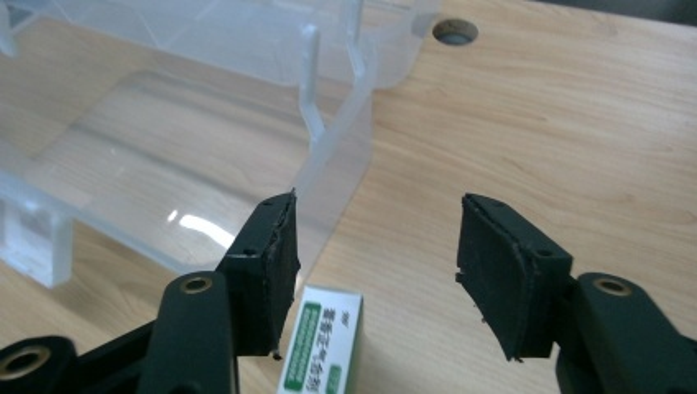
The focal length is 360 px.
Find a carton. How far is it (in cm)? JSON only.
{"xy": [319, 345], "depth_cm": 14.9}
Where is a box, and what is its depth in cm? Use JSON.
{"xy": [204, 138], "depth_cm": 34.3}
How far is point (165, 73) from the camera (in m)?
0.40
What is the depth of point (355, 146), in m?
0.28
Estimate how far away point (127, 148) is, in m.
0.34
